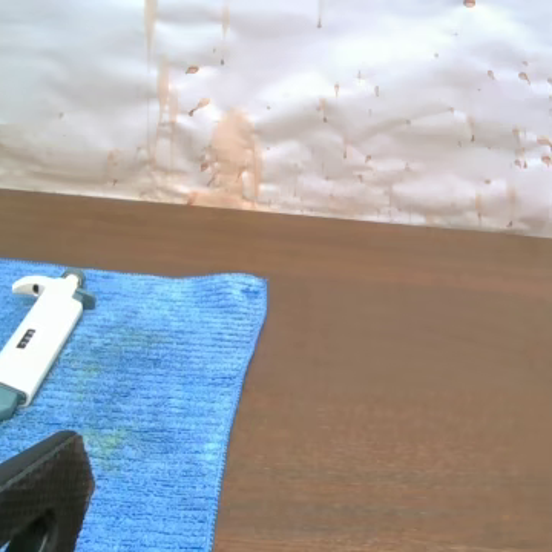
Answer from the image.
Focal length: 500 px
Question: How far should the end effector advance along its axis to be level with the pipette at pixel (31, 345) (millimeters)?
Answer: Around 193 millimeters to go.

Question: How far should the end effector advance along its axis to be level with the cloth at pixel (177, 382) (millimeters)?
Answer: Around 195 millimeters to go.

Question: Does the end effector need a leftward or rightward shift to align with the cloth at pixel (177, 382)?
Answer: Left, judging by the image.

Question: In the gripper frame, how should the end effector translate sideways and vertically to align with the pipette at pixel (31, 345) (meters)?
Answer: The gripper should go 0.205 meters left and 0.115 meters down.

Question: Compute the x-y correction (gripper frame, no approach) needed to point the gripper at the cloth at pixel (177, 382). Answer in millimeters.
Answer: To center the cloth at pixel (177, 382) on the tool axis, the gripper moves 109 millimeters left and 142 millimeters down.

